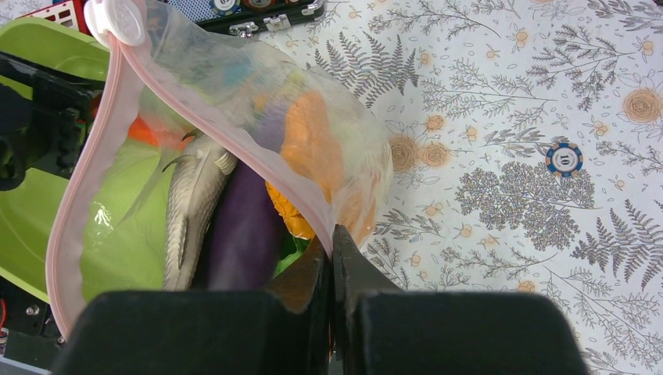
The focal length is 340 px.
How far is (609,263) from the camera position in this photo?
0.380 metres

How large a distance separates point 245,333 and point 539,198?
43.7 centimetres

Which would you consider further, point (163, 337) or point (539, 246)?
point (539, 246)

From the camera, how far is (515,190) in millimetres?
396

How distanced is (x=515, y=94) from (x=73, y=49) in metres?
0.527

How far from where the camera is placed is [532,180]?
0.394 m

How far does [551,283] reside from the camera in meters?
0.385

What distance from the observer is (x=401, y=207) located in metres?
0.409

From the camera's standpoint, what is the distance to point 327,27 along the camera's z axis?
432 millimetres

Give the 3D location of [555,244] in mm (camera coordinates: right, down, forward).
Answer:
(255, 61, 387)

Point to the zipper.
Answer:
(102, 149)

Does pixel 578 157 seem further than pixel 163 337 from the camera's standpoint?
Yes

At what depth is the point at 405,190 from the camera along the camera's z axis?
1.344 ft

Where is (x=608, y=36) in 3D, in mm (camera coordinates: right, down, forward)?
(322, -183, 393)

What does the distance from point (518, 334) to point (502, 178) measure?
41.0 cm

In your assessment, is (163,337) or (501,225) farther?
(501,225)

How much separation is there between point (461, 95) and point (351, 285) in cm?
38.5

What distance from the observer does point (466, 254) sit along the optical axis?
0.398 metres
